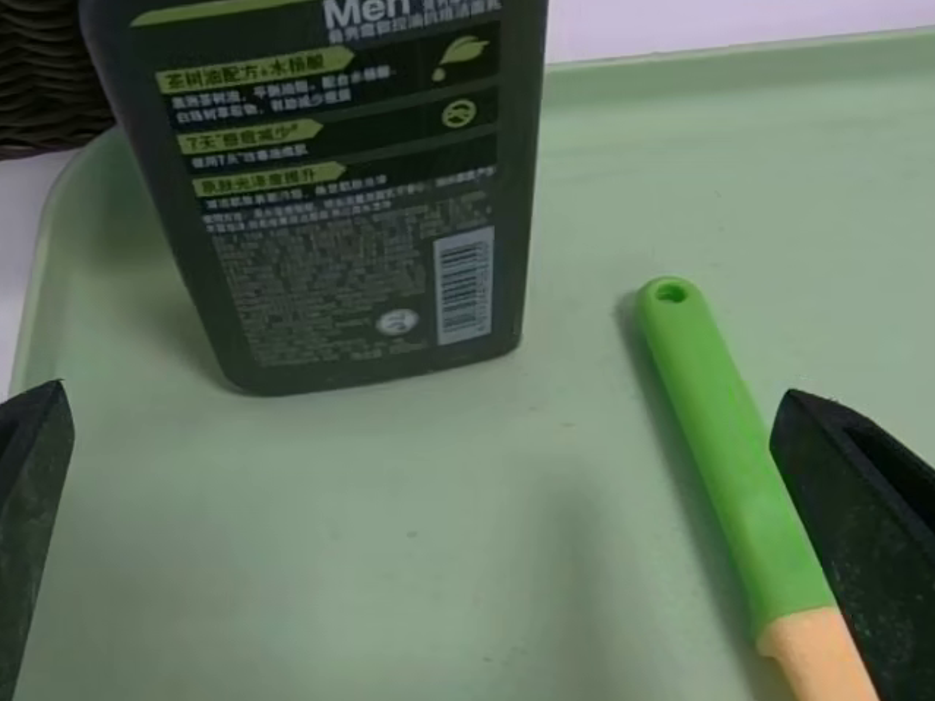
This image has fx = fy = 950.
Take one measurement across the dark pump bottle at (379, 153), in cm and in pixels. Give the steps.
Actual size ~ 6.3 cm
Edges: (135, 153), (534, 153)
Apparent size = 534 - 135 = 399 px
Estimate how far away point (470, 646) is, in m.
0.17
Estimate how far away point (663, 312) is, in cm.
19.4
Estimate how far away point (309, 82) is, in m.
0.13
